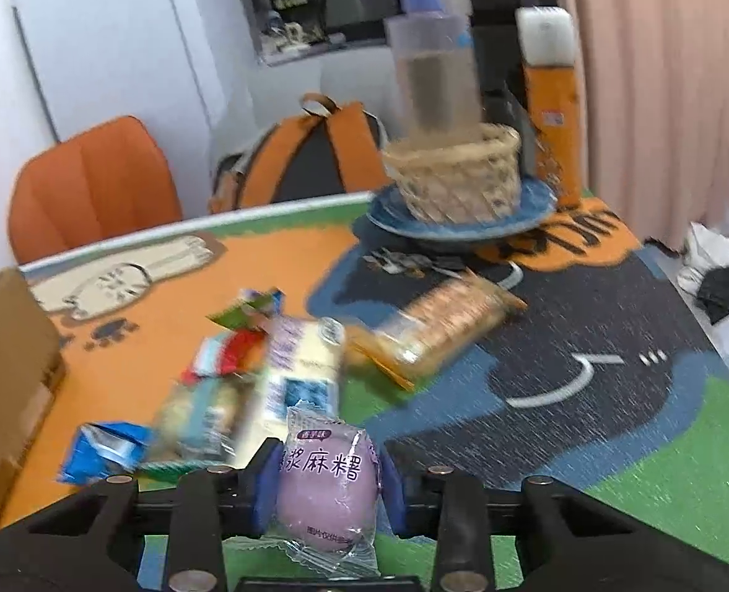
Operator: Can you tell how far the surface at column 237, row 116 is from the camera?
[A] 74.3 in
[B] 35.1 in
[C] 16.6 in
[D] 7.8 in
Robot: B
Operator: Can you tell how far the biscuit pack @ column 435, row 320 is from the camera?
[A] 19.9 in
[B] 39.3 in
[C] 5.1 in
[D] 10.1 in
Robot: D
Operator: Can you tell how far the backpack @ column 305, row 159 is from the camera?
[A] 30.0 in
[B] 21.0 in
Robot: A
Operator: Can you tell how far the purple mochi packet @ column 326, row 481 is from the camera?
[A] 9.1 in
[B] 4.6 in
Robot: B
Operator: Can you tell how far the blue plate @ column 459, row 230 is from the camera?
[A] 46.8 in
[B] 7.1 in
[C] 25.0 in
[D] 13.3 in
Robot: D
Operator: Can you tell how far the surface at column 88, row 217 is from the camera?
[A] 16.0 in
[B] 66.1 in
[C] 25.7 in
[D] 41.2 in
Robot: D
